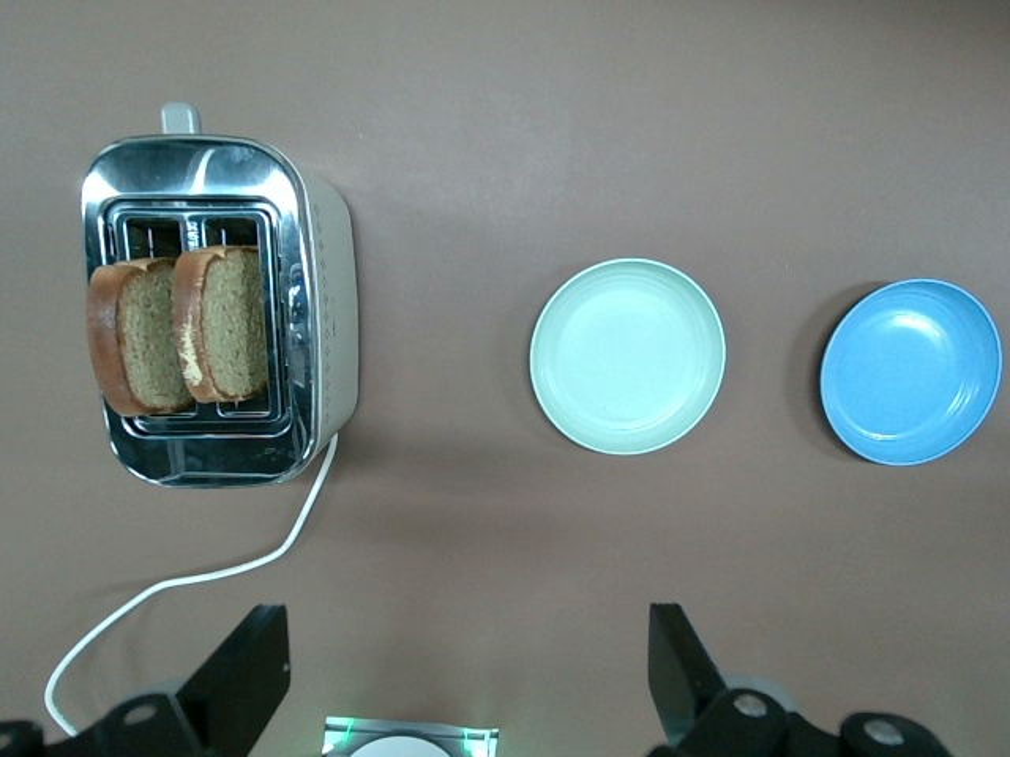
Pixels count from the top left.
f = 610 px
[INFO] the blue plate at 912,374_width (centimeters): 19.5
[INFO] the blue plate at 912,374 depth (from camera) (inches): 25.6
